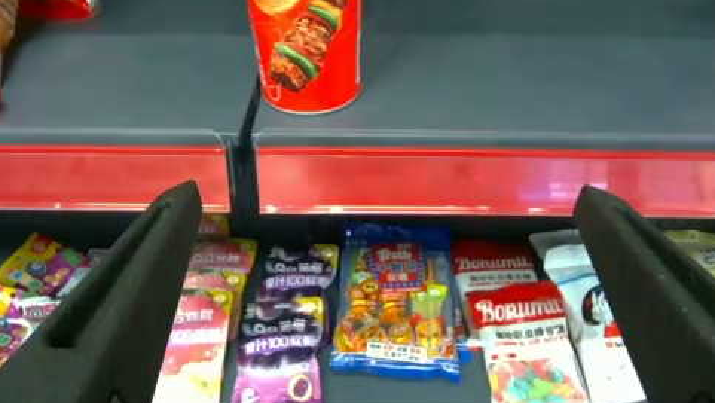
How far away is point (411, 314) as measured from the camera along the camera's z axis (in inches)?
25.09

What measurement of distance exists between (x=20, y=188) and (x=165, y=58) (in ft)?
0.434

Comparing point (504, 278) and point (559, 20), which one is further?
point (504, 278)

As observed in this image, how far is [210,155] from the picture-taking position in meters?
0.288

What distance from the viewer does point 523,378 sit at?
596 millimetres

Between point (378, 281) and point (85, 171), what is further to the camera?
point (378, 281)

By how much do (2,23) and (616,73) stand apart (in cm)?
44.4

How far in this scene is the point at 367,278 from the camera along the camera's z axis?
66.6 cm

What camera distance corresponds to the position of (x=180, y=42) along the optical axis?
0.378m

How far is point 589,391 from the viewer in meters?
0.596

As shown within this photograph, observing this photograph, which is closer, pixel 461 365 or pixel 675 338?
pixel 675 338

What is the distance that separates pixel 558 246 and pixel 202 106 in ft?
1.815

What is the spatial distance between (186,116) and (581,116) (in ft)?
0.805

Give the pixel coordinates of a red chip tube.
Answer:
(301, 21)

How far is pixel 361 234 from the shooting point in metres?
0.727

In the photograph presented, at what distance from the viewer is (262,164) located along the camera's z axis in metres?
0.286

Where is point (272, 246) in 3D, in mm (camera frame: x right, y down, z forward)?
(-127, 68, 734)

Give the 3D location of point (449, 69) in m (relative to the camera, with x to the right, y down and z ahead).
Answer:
(0.065, -0.092, 0.349)
